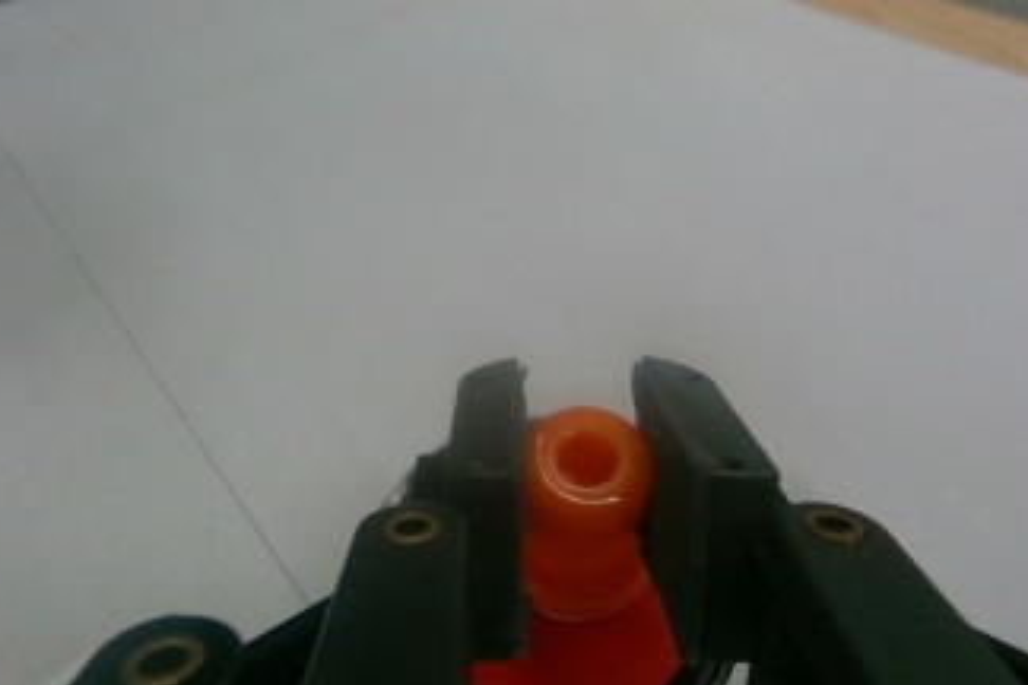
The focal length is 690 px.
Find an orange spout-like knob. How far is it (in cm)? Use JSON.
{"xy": [588, 483], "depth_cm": 9.1}
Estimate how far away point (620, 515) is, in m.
0.088
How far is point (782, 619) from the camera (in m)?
0.068
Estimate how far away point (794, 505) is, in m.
0.073
